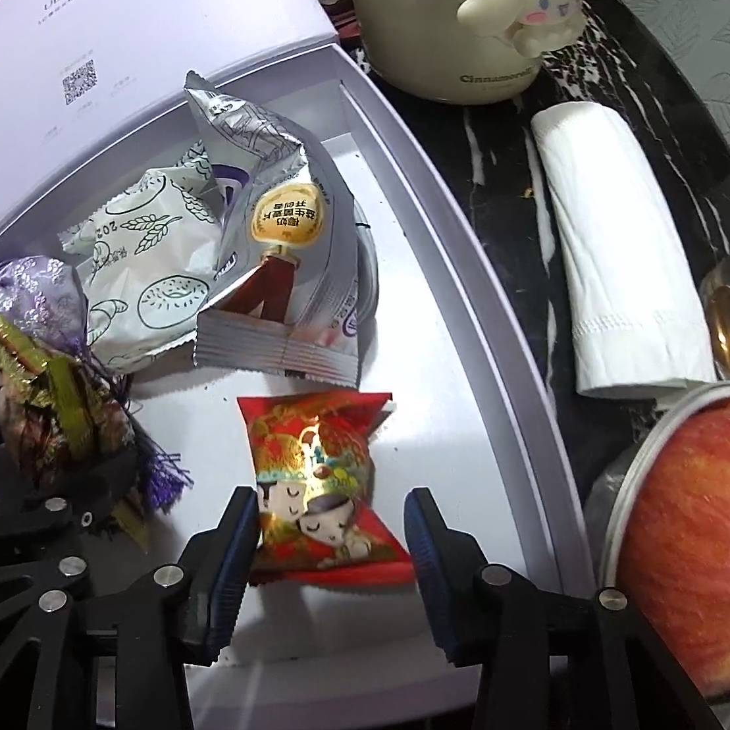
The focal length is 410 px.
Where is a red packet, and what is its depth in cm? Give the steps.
Location: (309, 444)
Opposite edges: (319, 393), (332, 586)
Apparent size = sqrt((332 - 319)^2 + (586 - 393)^2) = 193 px
Real size ≈ 5.6 cm
Depth = focal length * real size / apparent size = 410 * 5.6 / 193 = 11.9 cm
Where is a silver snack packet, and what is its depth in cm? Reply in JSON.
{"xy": [280, 307], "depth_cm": 9.9}
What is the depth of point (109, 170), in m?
0.140
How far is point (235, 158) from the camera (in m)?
0.117
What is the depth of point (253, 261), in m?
0.093
